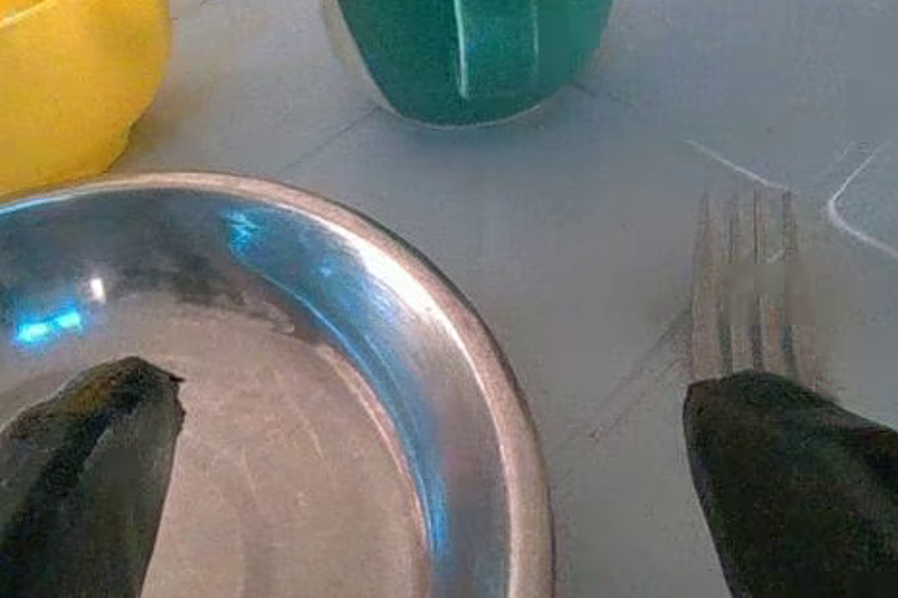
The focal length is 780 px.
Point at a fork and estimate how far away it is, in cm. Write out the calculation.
Position in the image: (748, 299)
Edges: (693, 290), (802, 290)
Span in pixels = 802 - 693 = 109 px
Real span ≈ 2.2 cm
Depth = focal length · real span / span in pixels = 780 · 2.2 / 109 = 15.7 cm
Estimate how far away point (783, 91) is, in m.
0.211
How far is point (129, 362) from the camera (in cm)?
9.8
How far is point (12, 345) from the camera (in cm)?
17.2
